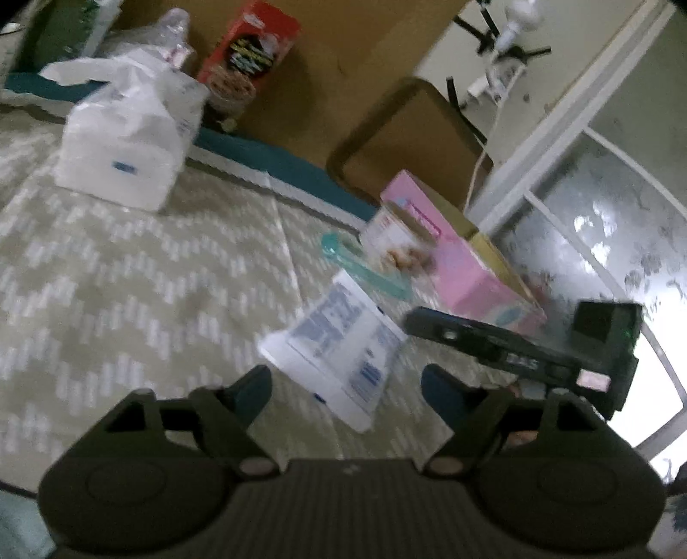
**Please report the distance between the lens and the spot at column 174, row 164.**
Approx. 6.3 in

**Verify: the wooden chair at pixel column 411, row 137 has smaller depth from the camera than the white tissue pack at pixel column 125, row 142.**
No

**Tell me by how much the spot at column 395, row 395 is farther from the camera than the spot at column 294, row 414.**
Approx. 2.4 in

**depth of the spot at column 397, row 318**
Approx. 11.4 in

**Can you see whether the spot at column 94, row 413 or the spot at column 573, row 66 is farther from the camera?**
The spot at column 573, row 66

**Next, the distance between the spot at column 397, row 318 and the white tissue pack at pixel column 125, row 142.**
Approx. 10.1 in

**Could you estimate how far the spot at column 533, row 188 is from the camera?**
Approx. 28.0 in

